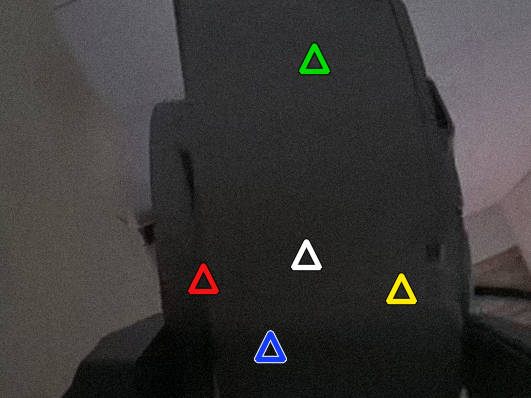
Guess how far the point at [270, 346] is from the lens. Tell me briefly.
Around 3.3 inches.
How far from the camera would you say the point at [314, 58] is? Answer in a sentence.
Its depth is about 3.9 inches.
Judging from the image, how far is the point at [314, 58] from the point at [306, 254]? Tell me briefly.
Somewhere around 1.2 inches.
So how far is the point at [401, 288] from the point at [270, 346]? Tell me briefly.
Just about 0.7 inches.
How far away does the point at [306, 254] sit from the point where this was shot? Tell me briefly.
3.4 inches.
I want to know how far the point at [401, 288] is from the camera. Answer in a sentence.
It's 3.4 inches away.
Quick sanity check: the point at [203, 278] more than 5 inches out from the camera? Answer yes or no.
No.
